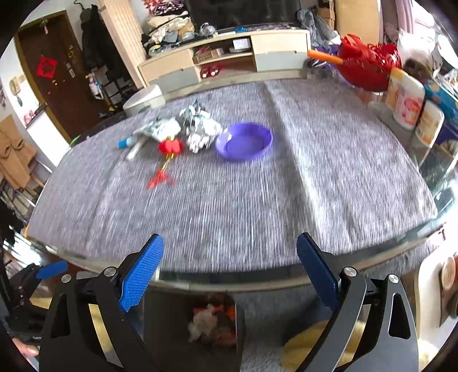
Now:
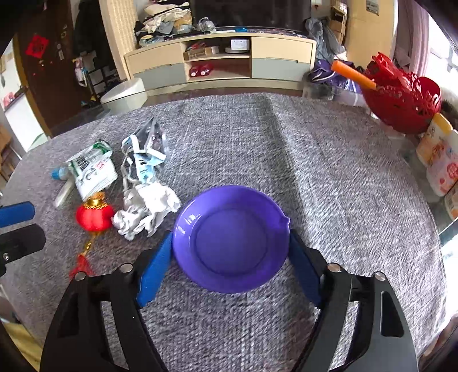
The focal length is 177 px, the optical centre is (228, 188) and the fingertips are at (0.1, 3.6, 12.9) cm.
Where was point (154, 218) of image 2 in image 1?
[209, 139]
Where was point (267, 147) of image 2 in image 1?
[265, 107]
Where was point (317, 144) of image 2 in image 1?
[296, 102]
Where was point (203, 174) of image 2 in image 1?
[231, 123]
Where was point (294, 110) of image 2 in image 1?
[282, 87]
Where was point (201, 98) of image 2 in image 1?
[221, 89]
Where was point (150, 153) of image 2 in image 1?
[201, 113]
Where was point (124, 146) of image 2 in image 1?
[184, 113]
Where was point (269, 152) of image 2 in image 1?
[266, 110]
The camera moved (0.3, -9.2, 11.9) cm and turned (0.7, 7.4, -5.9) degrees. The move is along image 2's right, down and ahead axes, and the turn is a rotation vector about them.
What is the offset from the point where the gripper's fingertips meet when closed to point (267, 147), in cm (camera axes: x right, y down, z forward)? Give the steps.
In image 1: (265, 107)
Lens distortion: too large to triangulate
Estimated depth ≈ 17.6 cm
Right of the camera ≈ 4.0 cm
Down from the camera ≈ -4.2 cm
Offset = (right, down, depth) − fingertips = (4.0, -4.2, 17.6) − (0.1, 3.6, 12.9) = (3.9, -7.8, 4.7) cm
Between the fingers? no
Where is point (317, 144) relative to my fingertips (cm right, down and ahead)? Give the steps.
In image 1: (296, 102)
Lens distortion: too large to triangulate
Estimated depth ≈ 17.9 cm
Right of the camera ≈ 10.2 cm
Down from the camera ≈ -5.0 cm
Offset = (right, down, depth) − fingertips = (10.2, -5.0, 17.9) − (0.1, 3.6, 12.9) = (10.1, -8.6, 5.0) cm
Between the fingers? no
